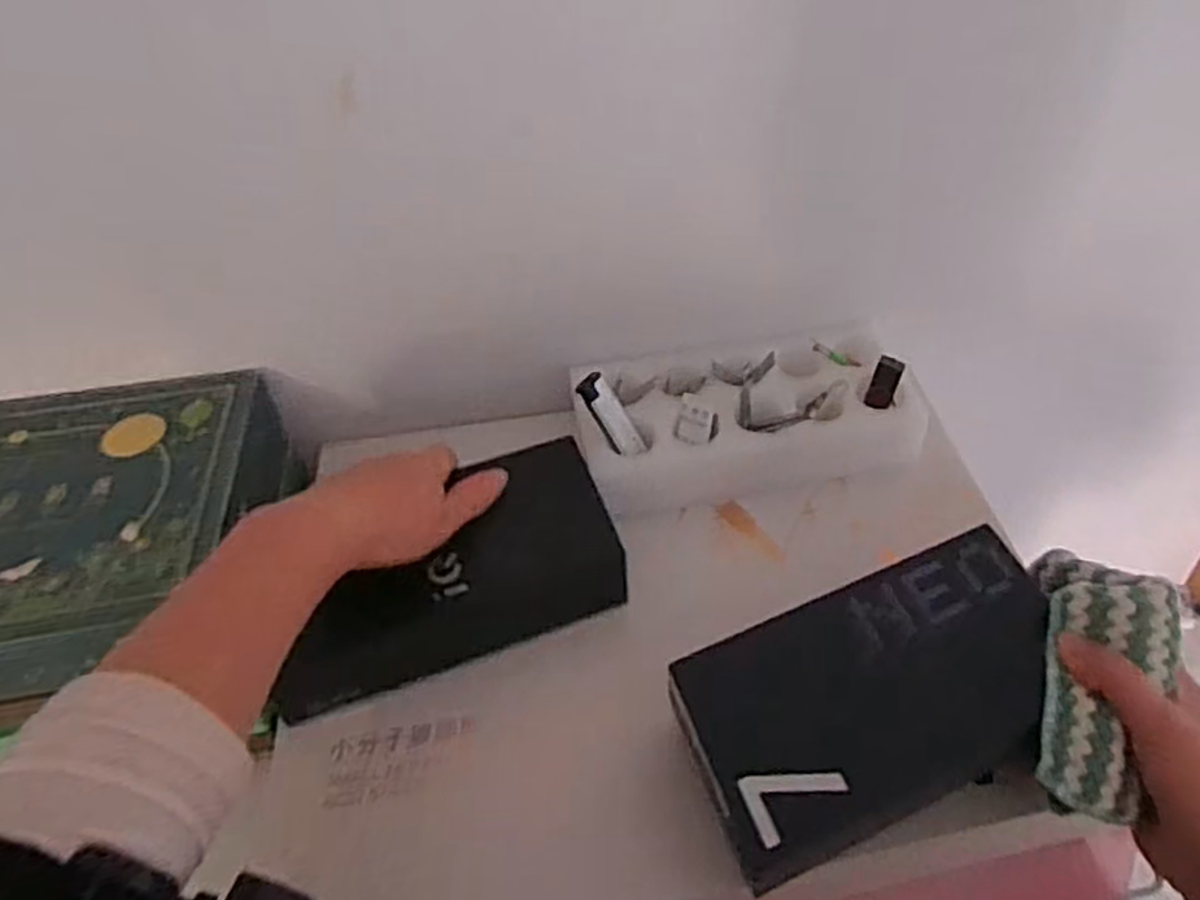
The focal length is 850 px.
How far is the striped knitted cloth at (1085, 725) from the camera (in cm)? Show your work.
Edge pixels: (1106, 566), (1106, 825)
Physical size ~ 12.0 cm
Apparent size = 825 - 566 = 259 px
Depth = focal length * physical size / apparent size = 850 * 12.0 / 259 = 39.4 cm
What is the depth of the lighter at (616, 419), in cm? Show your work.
Edge pixels: (584, 375), (638, 456)
Physical size ~ 6.0 cm
Apparent size = sqrt((638 - 584)**2 + (456 - 375)**2) = 97 px
Depth = focal length * physical size / apparent size = 850 * 6.0 / 97 = 52.6 cm
